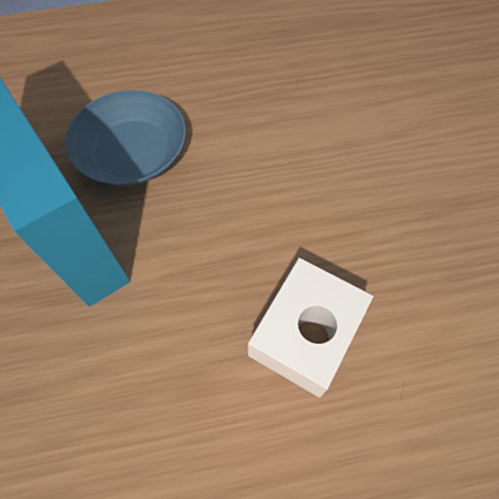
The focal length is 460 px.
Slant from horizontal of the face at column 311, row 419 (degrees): 0
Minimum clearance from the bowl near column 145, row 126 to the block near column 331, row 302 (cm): 14
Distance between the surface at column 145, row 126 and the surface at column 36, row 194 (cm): 19
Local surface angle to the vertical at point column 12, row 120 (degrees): 90
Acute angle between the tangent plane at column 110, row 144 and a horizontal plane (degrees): 0
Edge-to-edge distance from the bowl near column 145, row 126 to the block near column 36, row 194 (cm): 1
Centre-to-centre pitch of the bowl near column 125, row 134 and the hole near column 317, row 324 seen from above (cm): 23
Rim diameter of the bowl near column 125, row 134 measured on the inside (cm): 10
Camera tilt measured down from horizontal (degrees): 64
